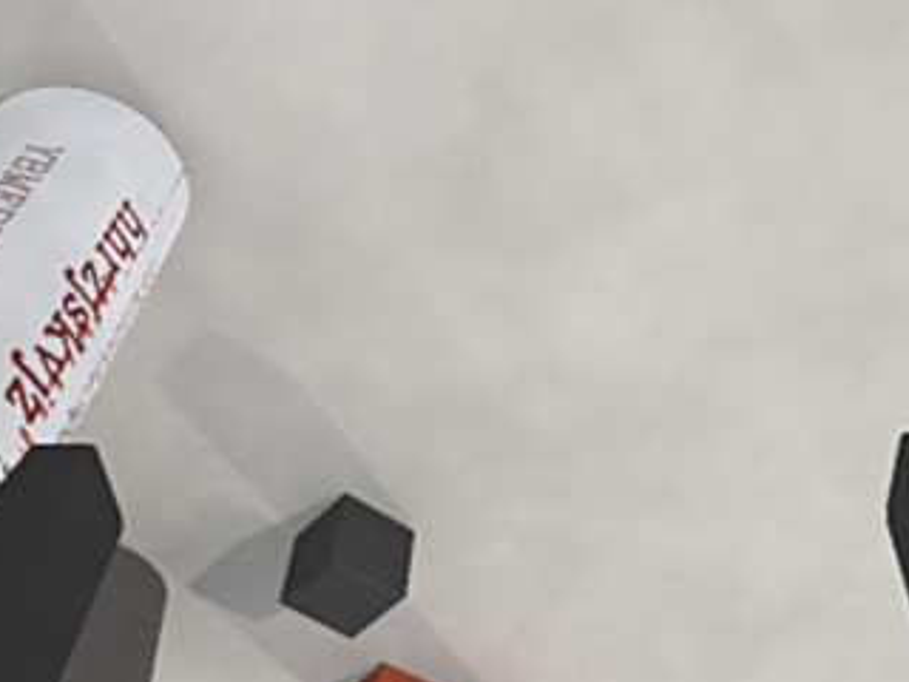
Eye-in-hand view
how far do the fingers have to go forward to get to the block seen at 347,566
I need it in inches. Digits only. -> 5.1
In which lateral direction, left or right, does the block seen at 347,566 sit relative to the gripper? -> left
